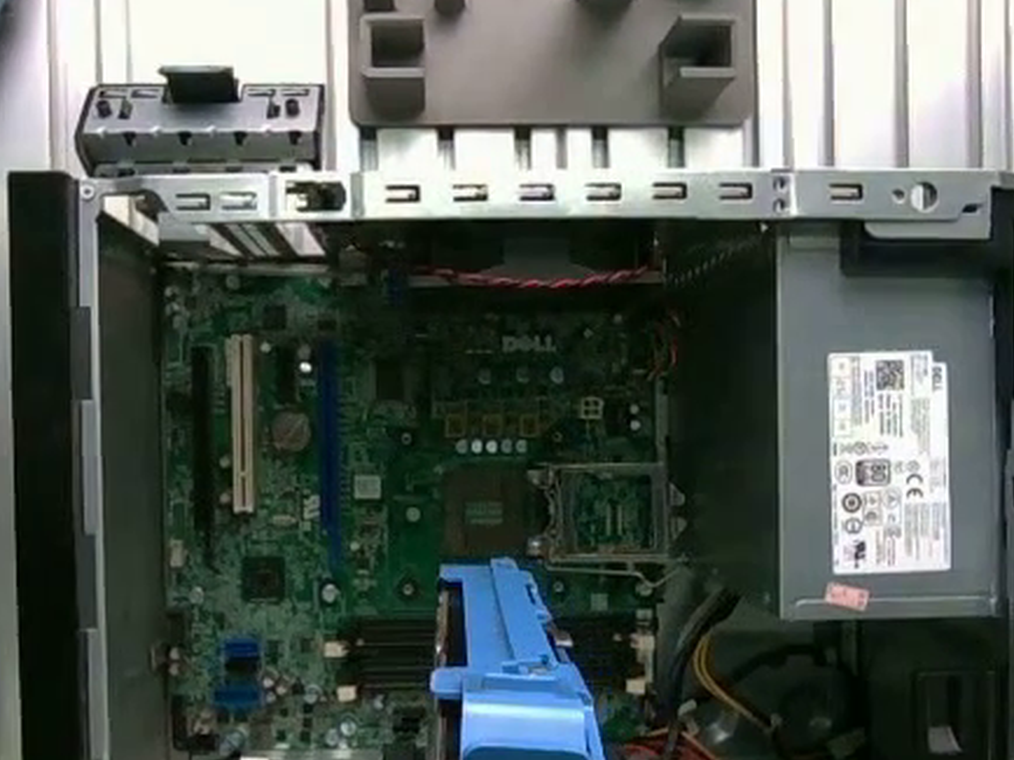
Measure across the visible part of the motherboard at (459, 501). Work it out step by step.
Actual size ≈ 24.9 cm
Edge pixels: (166, 509), (675, 496)
Size in pixels = √((675 - 166)² + (509 - 496)²) = 509 px
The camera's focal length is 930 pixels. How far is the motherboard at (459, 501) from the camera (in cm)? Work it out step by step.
Depth = focal length × actual size / size in pixels = 930 × 24.9 / 509 = 45.5 cm
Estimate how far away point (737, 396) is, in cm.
36.6
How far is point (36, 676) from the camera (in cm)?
30.2
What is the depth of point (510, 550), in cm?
46.1
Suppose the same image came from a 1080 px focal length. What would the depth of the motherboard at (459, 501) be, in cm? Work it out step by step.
Depth = focal length × actual size / size in pixels = 1080 × 24.9 / 509 = 52.8 cm
